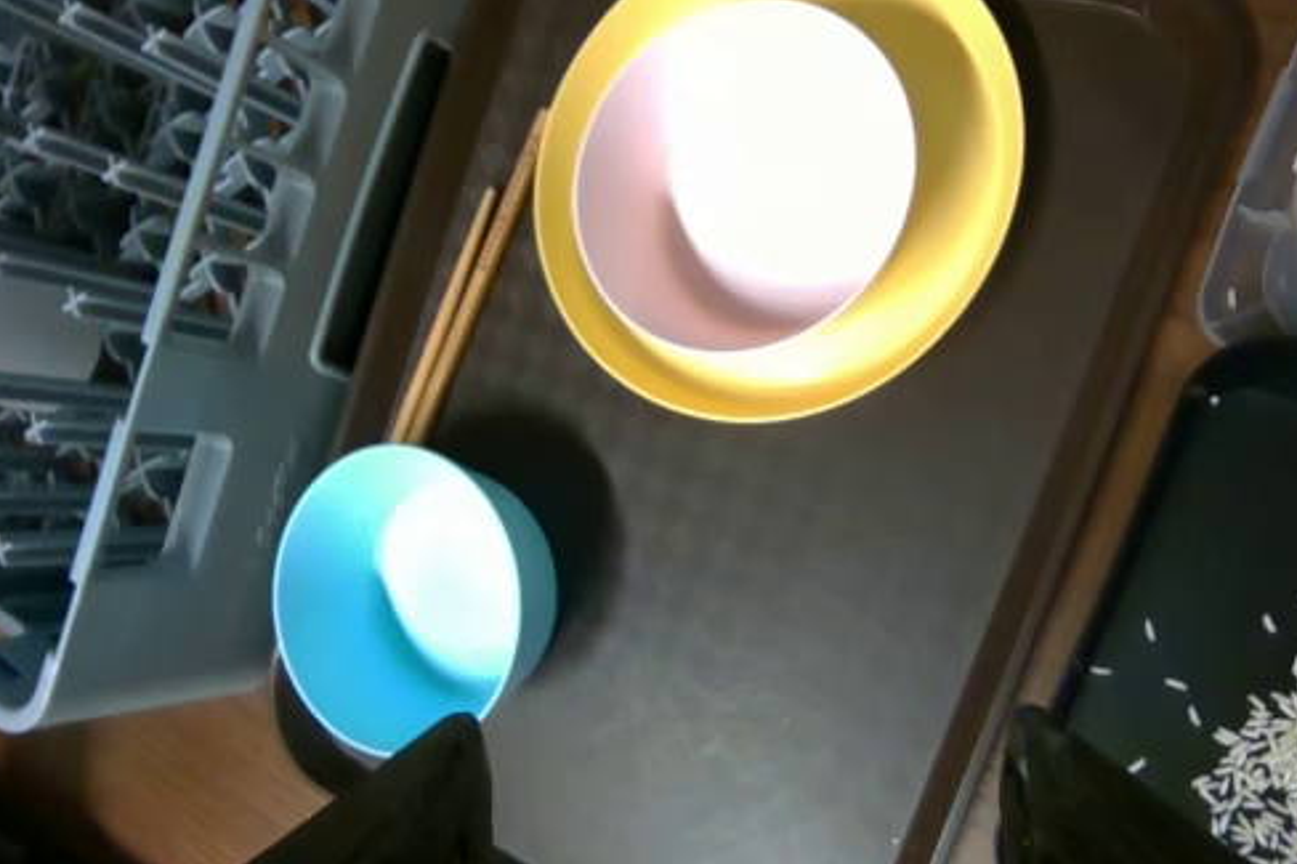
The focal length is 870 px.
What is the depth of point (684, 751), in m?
0.336
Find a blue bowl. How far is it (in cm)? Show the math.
Pixel: (413, 594)
Opposite edges: (278, 641), (542, 535)
Apparent size = √((542 − 278)² + (641 − 535)²) = 284 px
Actual size ≈ 11.8 cm
Depth = focal length × actual size ÷ apparent size = 870 × 11.8 ÷ 284 = 36.1 cm
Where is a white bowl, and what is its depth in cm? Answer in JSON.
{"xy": [750, 158], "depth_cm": 32.6}
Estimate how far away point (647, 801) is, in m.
0.341
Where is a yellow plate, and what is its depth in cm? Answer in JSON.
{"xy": [904, 315], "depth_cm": 30.5}
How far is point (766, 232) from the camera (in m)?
0.325
